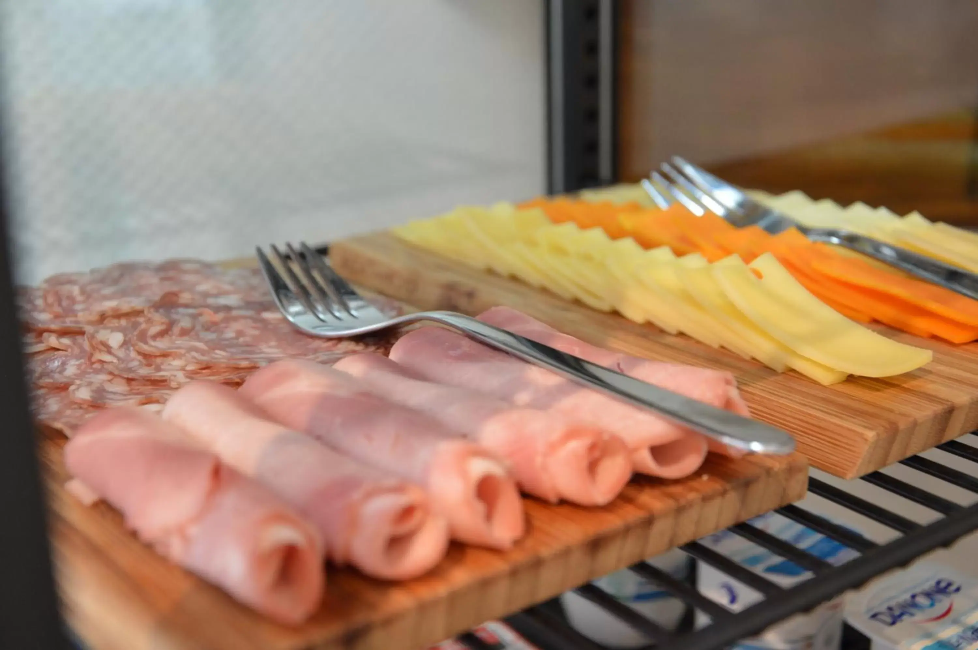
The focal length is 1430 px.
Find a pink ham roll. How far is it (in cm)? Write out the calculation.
Position in the image: (552, 397)
Edge pixels: (402, 338), (701, 458)
Span in pixels = √((701 - 402)² + (458 - 338)²) = 322 px
True span ≈ 9.2 cm
Distance from the camera = focal length × true span / span in pixels = 1430 × 9.2 / 322 = 40.9 cm
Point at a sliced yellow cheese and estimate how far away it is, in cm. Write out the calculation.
Position in the image: (812, 322)
Edge pixels: (712, 267), (910, 370)
Span in pixels = √((910 - 712)² + (370 - 267)²) = 223 px
True span ≈ 7.3 cm
Distance from the camera = focal length × true span / span in pixels = 1430 × 7.3 / 223 = 46.8 cm
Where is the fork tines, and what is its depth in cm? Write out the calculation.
Position in the image: (690, 189)
Edge pixels: (644, 179), (743, 199)
Span in pixels = √((743 - 644)² + (199 - 179)²) = 101 px
True span ≈ 4.6 cm
Distance from the camera = focal length × true span / span in pixels = 1430 × 4.6 / 101 = 65.1 cm
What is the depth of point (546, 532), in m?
0.368
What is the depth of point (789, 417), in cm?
43.6
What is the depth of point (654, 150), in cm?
78.5
